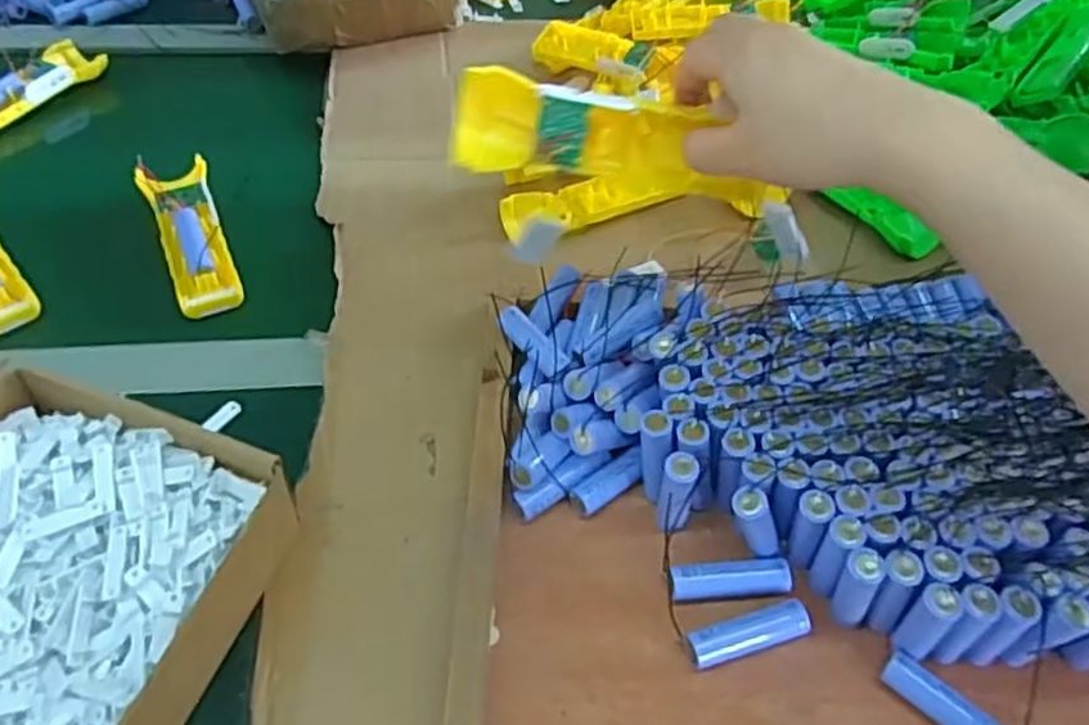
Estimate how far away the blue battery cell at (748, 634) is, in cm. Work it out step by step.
Endpoints: (691, 653), (809, 614)
Physical size ≈ 6.6 cm
Apparent size = √((809 - 691)² + (653 - 614)²) = 124 px
Focal length ≈ 840 px
Depth = focal length × physical size / apparent size = 840 × 6.6 / 124 = 44.7 cm
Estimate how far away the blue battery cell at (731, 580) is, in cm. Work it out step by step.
Endpoints: (671, 585), (791, 574)
Physical size ≈ 6.7 cm
Apparent size = √((791 - 671)² + (585 - 574)²) = 121 px
Depth = focal length × physical size / apparent size = 840 × 6.7 / 121 = 46.5 cm
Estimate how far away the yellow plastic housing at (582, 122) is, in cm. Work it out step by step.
Endpoints: (455, 112), (713, 121)
Physical size ≈ 13.2 cm
Apparent size = √((713 - 455)² + (121 - 112)²) = 258 px
Depth = focal length × physical size / apparent size = 840 × 13.2 / 258 = 43.0 cm
